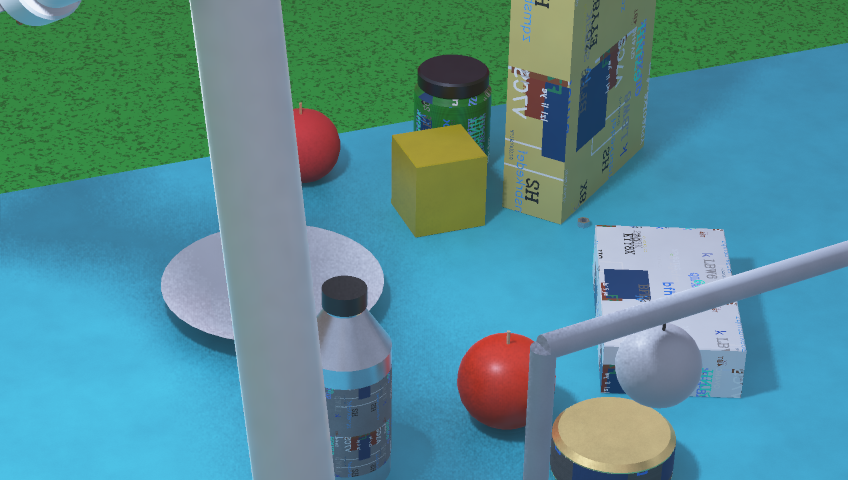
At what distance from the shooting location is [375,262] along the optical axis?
4.940 ft

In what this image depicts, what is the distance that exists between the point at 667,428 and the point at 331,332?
0.806 feet

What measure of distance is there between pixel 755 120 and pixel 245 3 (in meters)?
0.984

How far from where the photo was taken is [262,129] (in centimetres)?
89.4

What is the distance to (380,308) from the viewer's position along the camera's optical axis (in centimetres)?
148.8

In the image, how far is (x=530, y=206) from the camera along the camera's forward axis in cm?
161.0

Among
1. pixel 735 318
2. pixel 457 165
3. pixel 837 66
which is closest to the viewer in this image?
pixel 735 318

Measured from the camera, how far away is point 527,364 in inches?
52.05

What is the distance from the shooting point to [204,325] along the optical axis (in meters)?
1.432

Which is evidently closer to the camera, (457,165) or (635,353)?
(635,353)

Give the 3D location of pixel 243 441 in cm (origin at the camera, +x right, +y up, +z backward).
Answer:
(-12.7, -14.2, -133.8)

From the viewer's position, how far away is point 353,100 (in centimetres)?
350.2

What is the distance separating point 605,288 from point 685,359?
51.9 cm

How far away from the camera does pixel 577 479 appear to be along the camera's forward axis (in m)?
1.279

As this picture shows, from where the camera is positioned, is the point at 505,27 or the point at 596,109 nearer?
the point at 596,109

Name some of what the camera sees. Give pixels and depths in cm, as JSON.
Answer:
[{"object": "ball", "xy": [659, 366], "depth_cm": 91.6}, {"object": "box", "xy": [438, 180], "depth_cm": 155.9}]

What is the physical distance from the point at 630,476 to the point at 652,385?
35.9 centimetres

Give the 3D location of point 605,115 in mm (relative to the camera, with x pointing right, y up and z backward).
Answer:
(155, 106, -1622)
